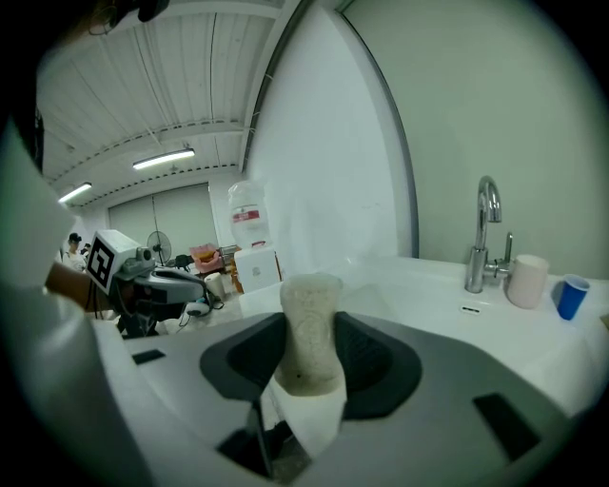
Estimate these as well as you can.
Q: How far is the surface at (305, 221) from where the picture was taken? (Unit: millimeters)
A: 1051mm
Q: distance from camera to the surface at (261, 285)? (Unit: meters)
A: 0.971m
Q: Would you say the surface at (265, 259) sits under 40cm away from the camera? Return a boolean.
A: False
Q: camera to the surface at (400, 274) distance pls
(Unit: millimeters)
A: 413mm
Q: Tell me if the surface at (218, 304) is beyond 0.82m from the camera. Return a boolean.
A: True
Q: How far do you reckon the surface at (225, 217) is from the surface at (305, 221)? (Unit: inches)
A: 143.0in
